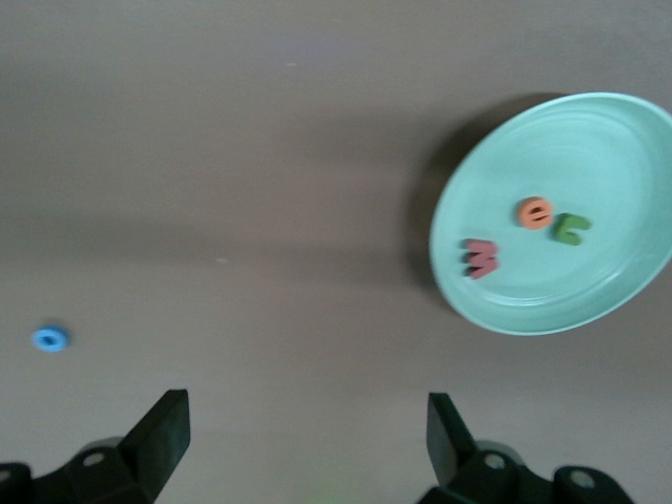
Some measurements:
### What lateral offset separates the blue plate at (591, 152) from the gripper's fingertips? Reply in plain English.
Measured sideways from the fingers, the position of the blue plate at (591, 152) is 20.1cm right.

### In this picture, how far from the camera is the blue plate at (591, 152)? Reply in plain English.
Judging by eye, the blue plate at (591, 152) is 30.1cm from the camera.

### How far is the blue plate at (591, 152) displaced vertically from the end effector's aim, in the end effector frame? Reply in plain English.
The up/down move of the end effector in its own frame that lines it up with the blue plate at (591, 152) is 11.8cm up.

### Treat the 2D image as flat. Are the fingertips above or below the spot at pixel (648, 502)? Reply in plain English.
In the 2D image, the fingertips are above the spot at pixel (648, 502).

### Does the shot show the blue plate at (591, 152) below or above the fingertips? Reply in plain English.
The blue plate at (591, 152) appears above the fingertips in the shot.

